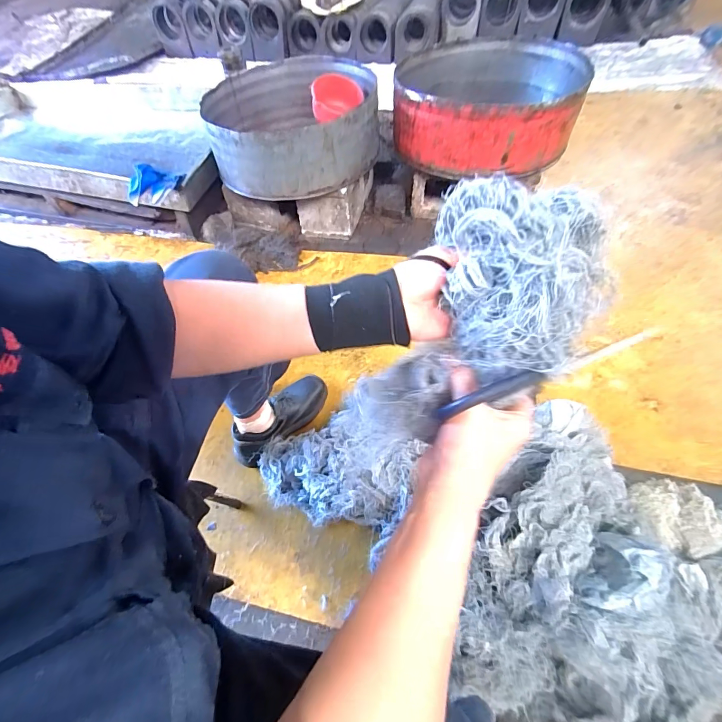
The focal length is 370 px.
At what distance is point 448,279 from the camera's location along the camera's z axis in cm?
31.1

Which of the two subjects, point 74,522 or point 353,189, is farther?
point 353,189

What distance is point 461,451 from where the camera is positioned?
28.6cm

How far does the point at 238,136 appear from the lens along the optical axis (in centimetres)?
102.6

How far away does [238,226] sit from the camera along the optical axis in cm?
134.9

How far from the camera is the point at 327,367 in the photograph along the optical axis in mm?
1006

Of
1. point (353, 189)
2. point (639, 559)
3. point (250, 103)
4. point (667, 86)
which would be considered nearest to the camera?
point (639, 559)

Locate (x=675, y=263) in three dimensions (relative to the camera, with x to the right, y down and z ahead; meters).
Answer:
(0.913, -0.282, 1.147)

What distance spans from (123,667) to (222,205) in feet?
4.741

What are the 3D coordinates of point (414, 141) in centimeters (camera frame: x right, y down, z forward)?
(15.6, -65.8, 114.5)

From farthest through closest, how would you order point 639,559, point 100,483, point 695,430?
point 695,430, point 639,559, point 100,483

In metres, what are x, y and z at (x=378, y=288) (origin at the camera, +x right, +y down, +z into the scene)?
(0.013, -0.061, 0.320)

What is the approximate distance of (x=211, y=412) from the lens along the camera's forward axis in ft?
1.845

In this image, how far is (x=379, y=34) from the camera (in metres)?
2.185

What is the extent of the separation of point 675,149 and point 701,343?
91.8cm

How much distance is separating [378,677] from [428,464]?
14.0cm

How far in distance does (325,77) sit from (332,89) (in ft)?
0.130

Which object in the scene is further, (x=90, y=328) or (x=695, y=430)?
(x=695, y=430)

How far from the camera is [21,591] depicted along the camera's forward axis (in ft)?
0.602

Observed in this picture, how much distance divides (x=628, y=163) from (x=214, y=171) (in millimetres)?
1479

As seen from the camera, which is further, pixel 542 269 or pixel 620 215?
pixel 620 215

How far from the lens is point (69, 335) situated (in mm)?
245

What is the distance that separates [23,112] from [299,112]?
5.263 feet
